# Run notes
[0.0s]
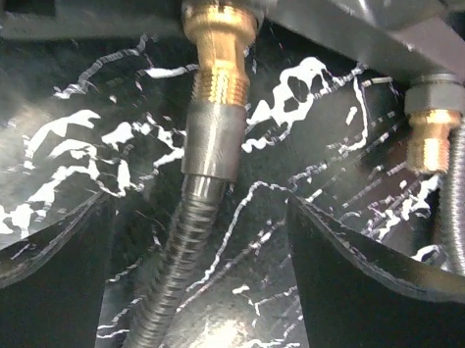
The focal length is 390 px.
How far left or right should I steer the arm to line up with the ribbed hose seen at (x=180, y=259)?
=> 0.6 cm to the left
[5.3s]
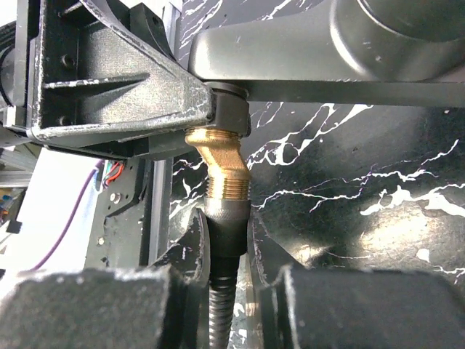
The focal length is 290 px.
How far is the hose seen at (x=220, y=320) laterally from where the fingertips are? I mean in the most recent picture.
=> 0.5 cm to the left
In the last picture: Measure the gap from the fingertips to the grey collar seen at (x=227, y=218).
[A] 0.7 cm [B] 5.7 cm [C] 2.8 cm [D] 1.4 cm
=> C
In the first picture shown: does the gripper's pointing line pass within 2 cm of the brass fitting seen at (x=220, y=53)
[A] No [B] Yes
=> A
